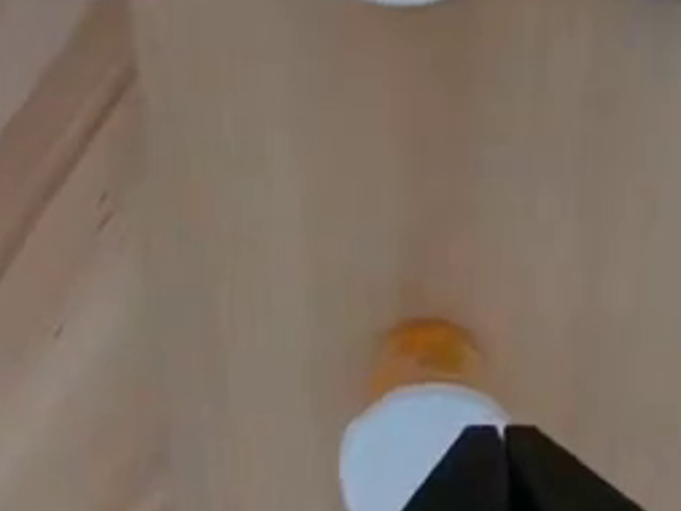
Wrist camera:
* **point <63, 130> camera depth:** 30.2 centimetres.
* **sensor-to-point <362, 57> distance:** 24.8 centimetres.
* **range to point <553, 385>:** 26.5 centimetres.
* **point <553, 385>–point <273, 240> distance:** 9.7 centimetres.
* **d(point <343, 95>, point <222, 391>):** 9.7 centimetres.
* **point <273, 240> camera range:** 26.0 centimetres.
